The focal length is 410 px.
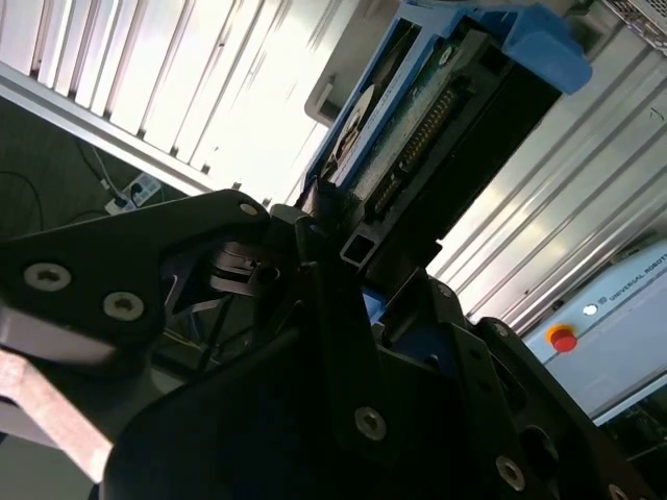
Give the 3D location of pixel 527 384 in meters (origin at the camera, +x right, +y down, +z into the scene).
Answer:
(0.051, 0.036, 0.106)

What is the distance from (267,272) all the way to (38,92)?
47.8cm

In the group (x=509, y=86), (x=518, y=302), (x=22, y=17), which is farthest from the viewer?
(x=518, y=302)

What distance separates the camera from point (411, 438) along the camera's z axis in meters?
0.075

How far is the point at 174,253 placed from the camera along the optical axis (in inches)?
3.49

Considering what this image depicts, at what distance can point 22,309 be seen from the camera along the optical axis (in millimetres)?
62

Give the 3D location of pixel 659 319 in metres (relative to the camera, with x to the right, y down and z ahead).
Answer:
(0.420, 0.093, 0.523)

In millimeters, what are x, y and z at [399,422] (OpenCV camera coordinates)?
(12, 30, 70)

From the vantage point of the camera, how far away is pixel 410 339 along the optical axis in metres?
0.120

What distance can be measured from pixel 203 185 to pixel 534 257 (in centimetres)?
42.3

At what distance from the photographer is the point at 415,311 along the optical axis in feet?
0.408

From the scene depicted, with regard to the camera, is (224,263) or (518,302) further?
(518,302)

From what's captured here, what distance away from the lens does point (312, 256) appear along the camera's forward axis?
0.347ft

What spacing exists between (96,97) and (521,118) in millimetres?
479

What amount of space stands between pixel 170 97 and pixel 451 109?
41.7 centimetres

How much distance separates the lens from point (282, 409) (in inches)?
2.74

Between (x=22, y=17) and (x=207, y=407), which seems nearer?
(x=207, y=407)

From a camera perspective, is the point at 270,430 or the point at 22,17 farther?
the point at 22,17

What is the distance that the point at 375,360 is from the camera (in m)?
0.081

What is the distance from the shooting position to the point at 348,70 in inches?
16.23

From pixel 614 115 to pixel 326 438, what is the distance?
1.639ft

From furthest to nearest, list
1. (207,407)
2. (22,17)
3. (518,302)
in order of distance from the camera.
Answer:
(518,302) > (22,17) > (207,407)
